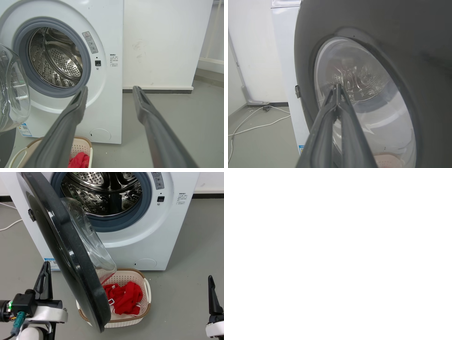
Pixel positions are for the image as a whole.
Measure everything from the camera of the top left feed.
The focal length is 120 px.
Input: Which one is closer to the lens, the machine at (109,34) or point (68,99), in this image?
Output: The machine at (109,34).
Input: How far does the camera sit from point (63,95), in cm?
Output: 53.8 cm.
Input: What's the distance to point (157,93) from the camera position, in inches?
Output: 45.2 in.
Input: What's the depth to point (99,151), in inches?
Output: 25.1 in.
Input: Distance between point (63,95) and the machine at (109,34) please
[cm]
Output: 34.2 cm.
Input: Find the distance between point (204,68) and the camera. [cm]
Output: 146.0 cm.
